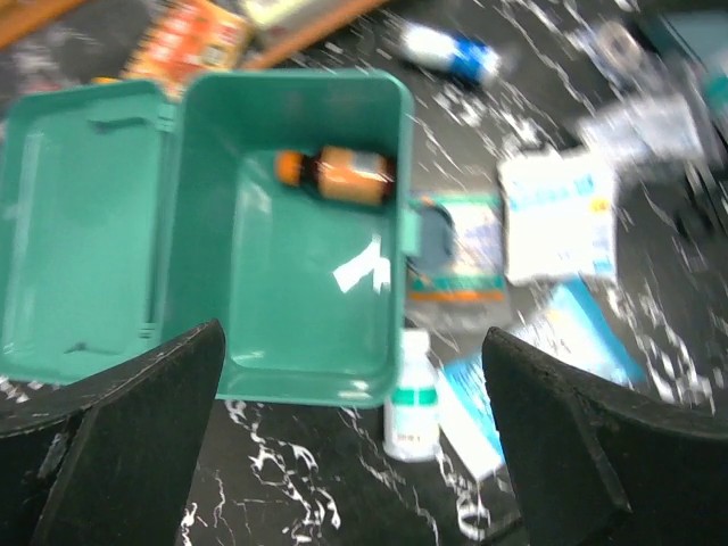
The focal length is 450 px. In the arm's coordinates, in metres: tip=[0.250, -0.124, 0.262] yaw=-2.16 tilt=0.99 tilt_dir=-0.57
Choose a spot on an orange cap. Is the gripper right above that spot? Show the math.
Orange cap: at (289, 159)
Spot straight below the gripper: (362, 330)
Offset right in the image ≈ -0.062 m
Offset up in the image ≈ 0.143 m
Image right, in the arm's axes = (cos(yaw), sin(yaw)) = (cos(-2.16), sin(-2.16)) = (-0.556, -0.831)
Image up, in the arm's axes = (-sin(yaw), cos(yaw)) = (0.831, -0.556)
Move = offset right × image right + offset up × image up = -0.062 × (-0.556, -0.831) + 0.143 × (0.831, -0.556) = (0.153, -0.028) m
Target = tip + move = (0.250, -0.124) + (0.153, -0.028) = (0.403, -0.152) m
Distance to move = √(0.153² + (-0.028)²) = 0.156 m
Lined up (within 0.02 m)? 0.156 ≥ 0.02, so no
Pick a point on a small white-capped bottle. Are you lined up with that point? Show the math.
Small white-capped bottle: at (411, 408)
Spot straight below the gripper: (362, 330)
Offset right in the image ≈ 0.039 m
Offset up in the image ≈ -0.060 m
Image right, in the arm's axes = (cos(yaw), sin(yaw)) = (cos(-2.16), sin(-2.16)) = (-0.556, -0.831)
Image up, in the arm's axes = (-sin(yaw), cos(yaw)) = (0.831, -0.556)
Move = offset right × image right + offset up × image up = 0.039 × (-0.556, -0.831) + (-0.060) × (0.831, -0.556) = (-0.072, 0.001) m
Target = tip + move = (0.250, -0.124) + (-0.072, 0.001) = (0.178, -0.123) m
Distance to move = √((-0.072)² + 0.001²) = 0.072 m
Lined up (within 0.02 m)? 0.072 ≥ 0.02, so no
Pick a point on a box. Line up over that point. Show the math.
Box: at (105, 170)
Spot straight below the gripper: (362, 330)
Offset right in the image ≈ -0.197 m
Offset up in the image ≈ 0.121 m
Image right, in the arm's axes = (cos(yaw), sin(yaw)) = (cos(-2.16), sin(-2.16)) = (-0.556, -0.831)
Image up, in the arm's axes = (-sin(yaw), cos(yaw)) = (0.831, -0.556)
Move = offset right × image right + offset up × image up = -0.197 × (-0.556, -0.831) + 0.121 × (0.831, -0.556) = (0.210, 0.096) m
Target = tip + move = (0.250, -0.124) + (0.210, 0.096) = (0.460, -0.028) m
Distance to move = √(0.210² + 0.096²) = 0.231 m
Lined up before the move (within 0.02 m)? 0.231 ≥ 0.02, so no
